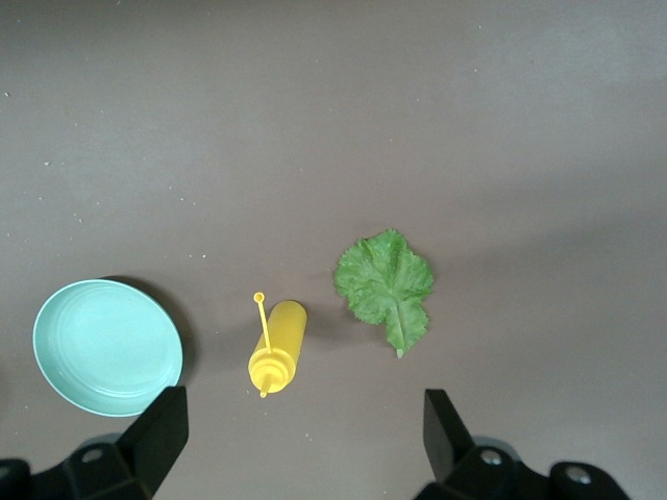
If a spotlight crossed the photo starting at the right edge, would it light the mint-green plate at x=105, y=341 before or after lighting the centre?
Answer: after
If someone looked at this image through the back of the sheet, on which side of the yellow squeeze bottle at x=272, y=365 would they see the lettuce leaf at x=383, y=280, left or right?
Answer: left
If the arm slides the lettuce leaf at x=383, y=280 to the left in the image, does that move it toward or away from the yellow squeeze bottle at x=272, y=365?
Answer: toward
